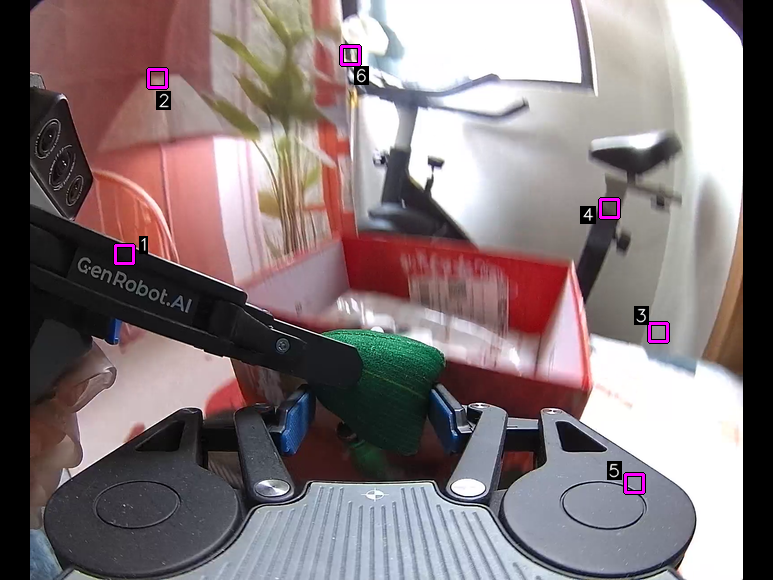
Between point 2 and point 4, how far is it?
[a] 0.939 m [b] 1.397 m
[a]
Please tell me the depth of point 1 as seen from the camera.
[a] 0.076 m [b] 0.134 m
[a]
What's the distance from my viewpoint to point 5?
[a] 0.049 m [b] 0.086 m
[a]
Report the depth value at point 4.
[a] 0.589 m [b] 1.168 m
[a]
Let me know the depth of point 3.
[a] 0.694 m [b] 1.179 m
[a]
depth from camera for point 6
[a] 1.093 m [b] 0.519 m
[a]
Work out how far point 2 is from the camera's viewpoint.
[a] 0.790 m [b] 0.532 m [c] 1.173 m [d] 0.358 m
[d]
